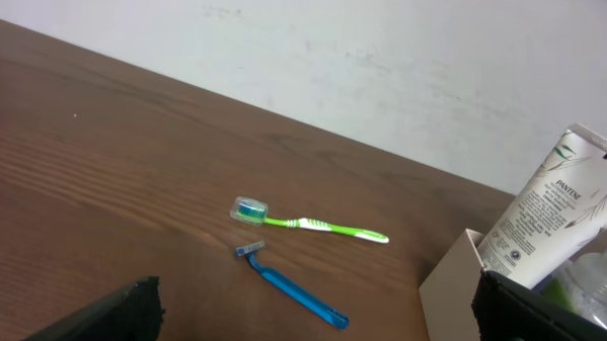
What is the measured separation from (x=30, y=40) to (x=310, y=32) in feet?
1.456

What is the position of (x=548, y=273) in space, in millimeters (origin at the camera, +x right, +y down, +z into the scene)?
(187, 79, 242)

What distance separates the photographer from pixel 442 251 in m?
0.418

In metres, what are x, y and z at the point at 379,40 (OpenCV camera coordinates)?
(0.123, -0.211, 0.534)

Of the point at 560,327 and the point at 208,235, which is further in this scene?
the point at 208,235

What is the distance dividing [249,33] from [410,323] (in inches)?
18.79

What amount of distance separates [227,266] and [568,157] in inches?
11.32

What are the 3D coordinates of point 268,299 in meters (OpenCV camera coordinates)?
(-0.030, 0.110, 0.280)

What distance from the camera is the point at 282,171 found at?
0.454 meters

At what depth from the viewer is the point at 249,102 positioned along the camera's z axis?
1.970 feet

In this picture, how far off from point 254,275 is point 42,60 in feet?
1.548

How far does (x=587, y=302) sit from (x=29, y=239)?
1.401ft

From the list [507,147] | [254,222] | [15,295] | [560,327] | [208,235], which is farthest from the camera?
[507,147]

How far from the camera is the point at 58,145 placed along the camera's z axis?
356 millimetres

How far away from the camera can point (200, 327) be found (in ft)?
0.794

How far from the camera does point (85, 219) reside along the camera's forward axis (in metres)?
0.290

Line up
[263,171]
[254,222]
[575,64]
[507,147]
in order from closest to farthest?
[254,222]
[263,171]
[575,64]
[507,147]

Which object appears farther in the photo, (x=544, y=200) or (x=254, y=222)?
(x=254, y=222)

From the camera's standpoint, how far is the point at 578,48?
517 mm

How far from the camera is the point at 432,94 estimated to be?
570 millimetres

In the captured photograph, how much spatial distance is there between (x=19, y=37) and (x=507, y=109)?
2.675ft

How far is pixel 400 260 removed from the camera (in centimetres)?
37.6

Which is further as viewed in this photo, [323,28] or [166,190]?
[323,28]
